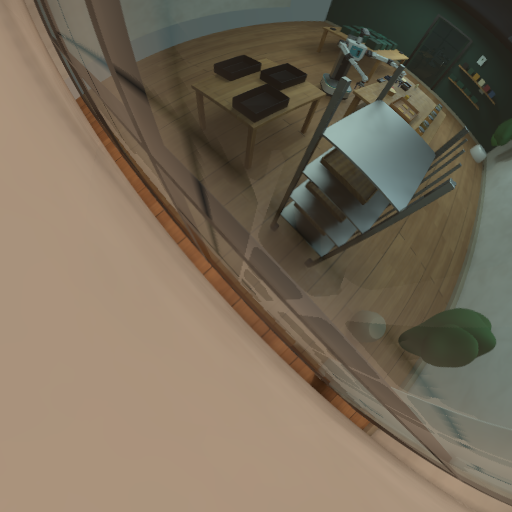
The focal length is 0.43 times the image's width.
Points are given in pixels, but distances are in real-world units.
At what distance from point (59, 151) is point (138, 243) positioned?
0.362ft

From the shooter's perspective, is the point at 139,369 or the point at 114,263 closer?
the point at 139,369

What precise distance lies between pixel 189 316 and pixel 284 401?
0.393 feet

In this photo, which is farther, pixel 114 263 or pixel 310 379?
pixel 310 379

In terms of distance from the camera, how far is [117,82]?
0.25 metres

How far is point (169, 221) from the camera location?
2.19m

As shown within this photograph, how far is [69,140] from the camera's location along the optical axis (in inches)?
5.89

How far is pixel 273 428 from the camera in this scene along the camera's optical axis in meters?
0.09

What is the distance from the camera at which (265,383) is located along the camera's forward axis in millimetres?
180

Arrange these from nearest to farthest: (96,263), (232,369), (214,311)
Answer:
(96,263) → (232,369) → (214,311)

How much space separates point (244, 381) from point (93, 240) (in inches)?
4.77

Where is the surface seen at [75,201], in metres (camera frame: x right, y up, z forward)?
(-0.094, 0.028, 0.084)

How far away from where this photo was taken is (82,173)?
134 mm

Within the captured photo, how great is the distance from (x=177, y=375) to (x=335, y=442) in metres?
0.21

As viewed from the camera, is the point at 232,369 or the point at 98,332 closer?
the point at 98,332

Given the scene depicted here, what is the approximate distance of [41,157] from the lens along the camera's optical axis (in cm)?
6.2

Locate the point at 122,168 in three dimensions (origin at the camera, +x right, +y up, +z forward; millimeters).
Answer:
(-1700, 1114, 2268)

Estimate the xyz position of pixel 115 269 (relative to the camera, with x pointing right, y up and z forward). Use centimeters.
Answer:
(-6.3, -0.6, 8.4)

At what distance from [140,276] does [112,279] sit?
43 millimetres

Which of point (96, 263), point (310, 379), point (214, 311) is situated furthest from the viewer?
point (310, 379)

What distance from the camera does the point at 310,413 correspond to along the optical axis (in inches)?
8.76

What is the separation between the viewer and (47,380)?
1.8 centimetres

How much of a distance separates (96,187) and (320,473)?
0.866 ft
